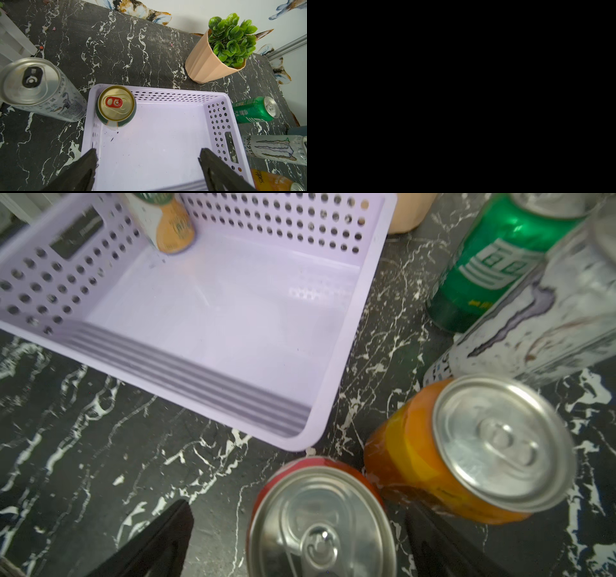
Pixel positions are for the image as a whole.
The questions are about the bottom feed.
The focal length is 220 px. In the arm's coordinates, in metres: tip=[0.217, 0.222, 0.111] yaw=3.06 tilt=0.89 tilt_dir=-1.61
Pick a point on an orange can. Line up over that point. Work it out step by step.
Orange can: pixel (467, 452)
Where the gripper would land: (299, 511)
Gap right in the image ≈ 0.071 m
Gap up in the image ≈ 0.023 m
Image right, in the arm's axes = (cos(yaw), sin(yaw)) = (cos(3.06), sin(3.06)) = (-0.997, 0.082)
Image up, in the arm's axes = (-sin(yaw), cos(yaw)) = (-0.082, -0.997)
Move = gap right × image right + gap up × image up = 0.071 × (-0.997, 0.082) + 0.023 × (-0.082, -0.997) = (-0.073, -0.017) m
Goal = tip + move = (0.217, 0.222) + (-0.073, -0.017) = (0.144, 0.205) m
Length of the move = √((-0.073)² + (-0.017)²) = 0.075 m
Lined up already (within 0.02 m)? 0.075 ≥ 0.02, so no
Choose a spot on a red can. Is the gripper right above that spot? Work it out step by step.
Red can: pixel (321, 526)
Where the gripper would land: (299, 511)
Gap right in the image ≈ 0.008 m
Gap up in the image ≈ -0.004 m
Image right, in the arm's axes = (cos(yaw), sin(yaw)) = (cos(3.06), sin(3.06)) = (-0.997, 0.082)
Image up, in the arm's axes = (-sin(yaw), cos(yaw)) = (-0.082, -0.997)
Move = gap right × image right + gap up × image up = 0.008 × (-0.997, 0.082) + (-0.004) × (-0.082, -0.997) = (-0.008, 0.005) m
Goal = tip + move = (0.217, 0.222) + (-0.008, 0.005) = (0.209, 0.227) m
Length of the move = √((-0.008)² + 0.005²) = 0.009 m
Lined up (within 0.02 m)? 0.009 < 0.02, so yes
